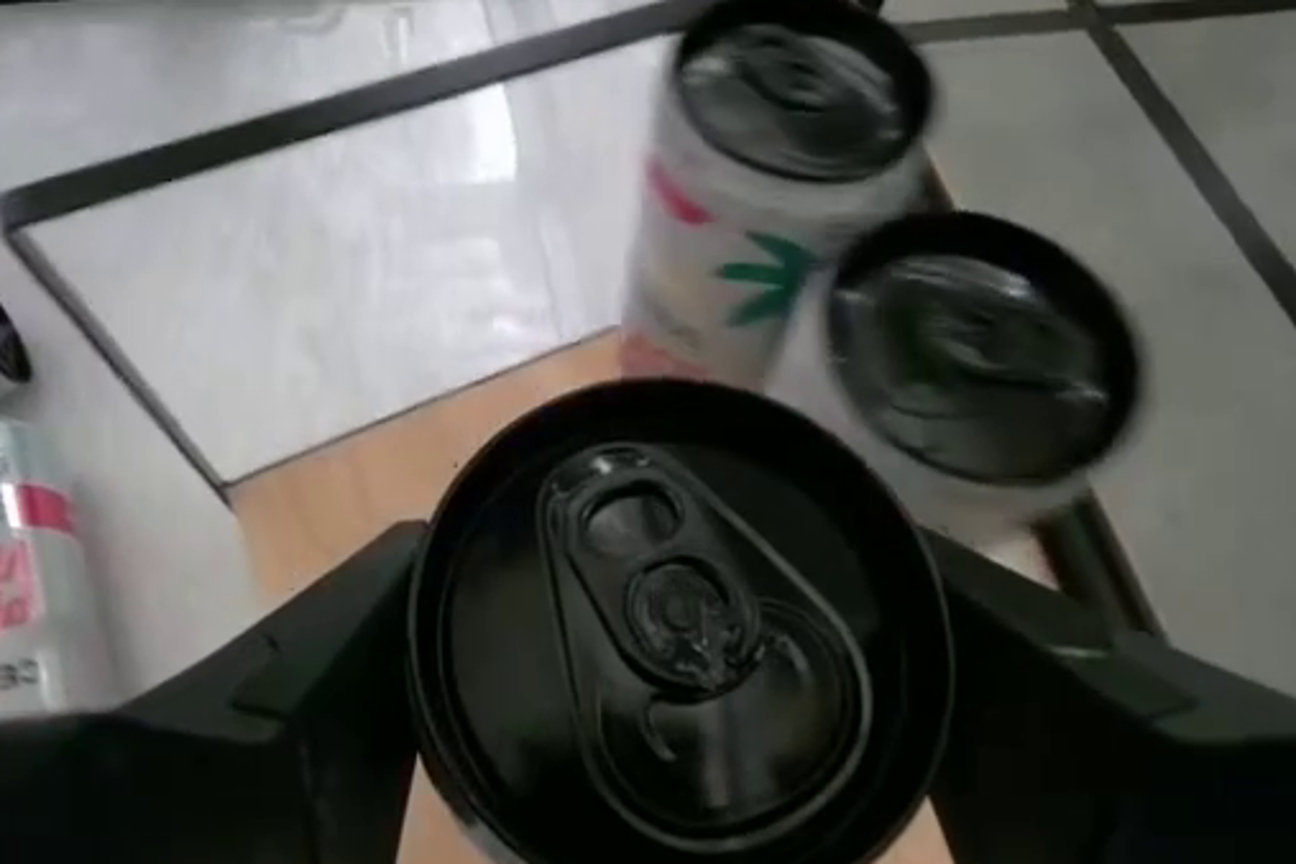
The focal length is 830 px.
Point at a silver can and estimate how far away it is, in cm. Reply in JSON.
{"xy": [957, 361], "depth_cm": 13.7}
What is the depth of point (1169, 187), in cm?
158.4
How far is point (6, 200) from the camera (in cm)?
17.0
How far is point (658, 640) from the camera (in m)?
0.084
